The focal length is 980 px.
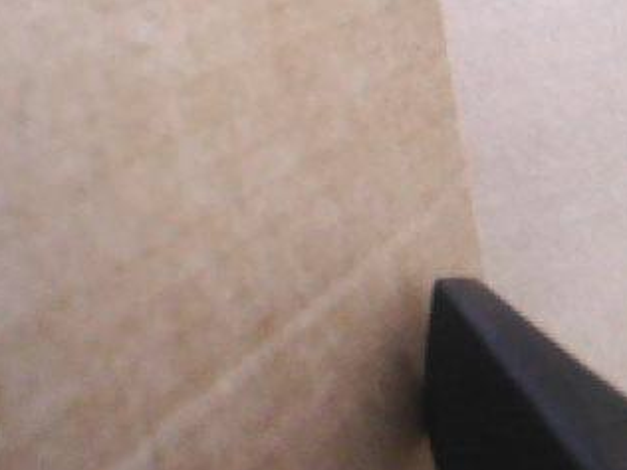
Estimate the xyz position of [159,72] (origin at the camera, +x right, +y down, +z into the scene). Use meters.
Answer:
(-0.013, -0.014, 0.083)

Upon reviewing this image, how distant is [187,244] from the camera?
8.6cm

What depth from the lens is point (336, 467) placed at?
10.9cm

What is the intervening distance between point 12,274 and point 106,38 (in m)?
0.02

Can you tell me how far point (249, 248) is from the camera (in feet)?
0.31

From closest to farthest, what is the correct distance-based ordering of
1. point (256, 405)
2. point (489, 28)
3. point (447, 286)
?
point (256, 405), point (447, 286), point (489, 28)

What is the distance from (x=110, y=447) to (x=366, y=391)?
4.4 cm

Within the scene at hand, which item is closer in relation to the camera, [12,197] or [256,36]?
[12,197]

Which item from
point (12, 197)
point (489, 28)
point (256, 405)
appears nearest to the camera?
point (12, 197)

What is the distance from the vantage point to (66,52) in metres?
0.07

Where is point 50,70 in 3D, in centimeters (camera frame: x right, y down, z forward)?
(-2.0, -1.2, 7.3)

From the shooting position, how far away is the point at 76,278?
0.245 feet

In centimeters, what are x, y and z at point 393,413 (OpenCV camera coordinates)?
(0.9, 2.1, 12.3)

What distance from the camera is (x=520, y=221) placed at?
7.10 inches

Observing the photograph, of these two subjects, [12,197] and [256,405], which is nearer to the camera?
[12,197]

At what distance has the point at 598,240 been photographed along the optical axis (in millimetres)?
182

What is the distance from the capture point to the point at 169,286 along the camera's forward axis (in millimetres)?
84

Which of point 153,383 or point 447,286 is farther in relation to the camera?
point 447,286

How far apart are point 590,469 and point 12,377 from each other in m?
0.04

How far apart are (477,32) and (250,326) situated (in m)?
0.09

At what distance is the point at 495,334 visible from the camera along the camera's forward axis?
10.5cm

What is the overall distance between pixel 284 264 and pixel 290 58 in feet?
0.07
